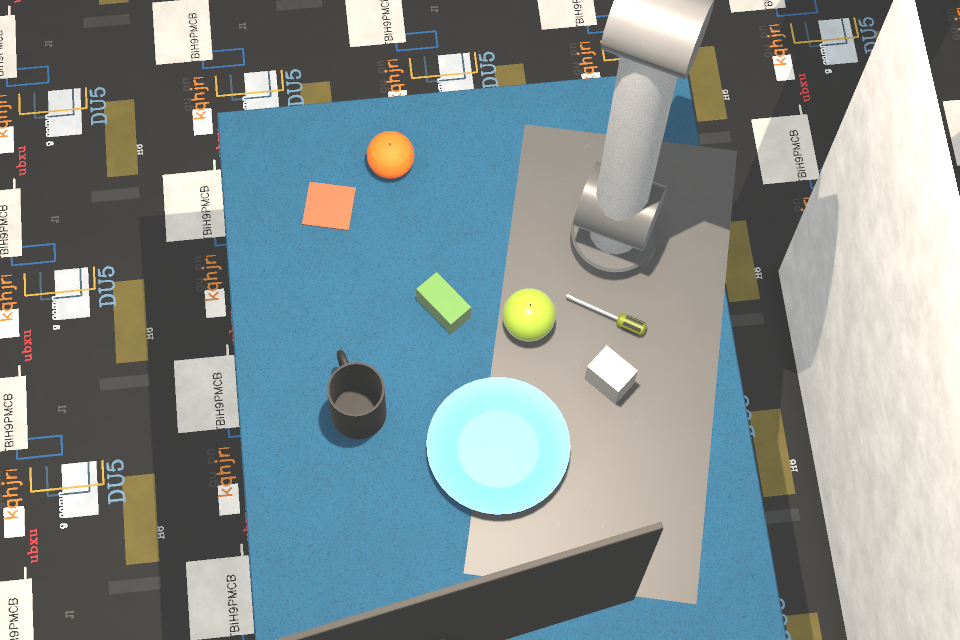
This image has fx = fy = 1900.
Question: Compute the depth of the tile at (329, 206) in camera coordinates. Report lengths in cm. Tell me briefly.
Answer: It's 279 cm away.

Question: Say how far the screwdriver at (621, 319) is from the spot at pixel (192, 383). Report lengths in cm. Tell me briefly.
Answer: Estimated: 119 cm.

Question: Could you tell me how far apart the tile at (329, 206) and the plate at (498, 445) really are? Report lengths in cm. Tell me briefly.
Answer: About 44 cm apart.

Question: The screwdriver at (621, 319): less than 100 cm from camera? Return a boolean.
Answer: false

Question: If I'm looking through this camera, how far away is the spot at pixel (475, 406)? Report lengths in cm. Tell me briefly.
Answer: Depth: 267 cm.

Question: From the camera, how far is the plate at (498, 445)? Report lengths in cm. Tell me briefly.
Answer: Maybe 266 cm.

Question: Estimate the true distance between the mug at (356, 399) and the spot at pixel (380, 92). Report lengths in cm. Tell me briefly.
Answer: Around 131 cm, point to point.

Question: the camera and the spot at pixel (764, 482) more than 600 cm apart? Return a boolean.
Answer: false

